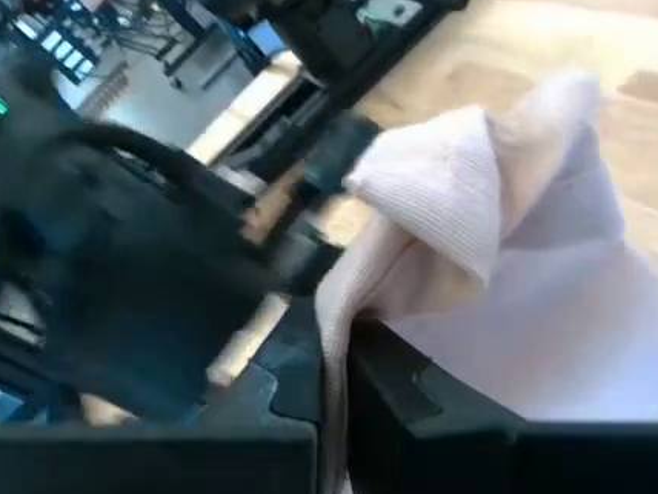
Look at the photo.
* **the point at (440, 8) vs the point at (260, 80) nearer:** point at (440, 8)
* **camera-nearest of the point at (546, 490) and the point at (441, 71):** point at (546, 490)
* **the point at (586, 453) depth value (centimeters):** 3.7
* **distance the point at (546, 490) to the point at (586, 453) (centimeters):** 0.4
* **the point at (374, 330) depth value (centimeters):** 8.7
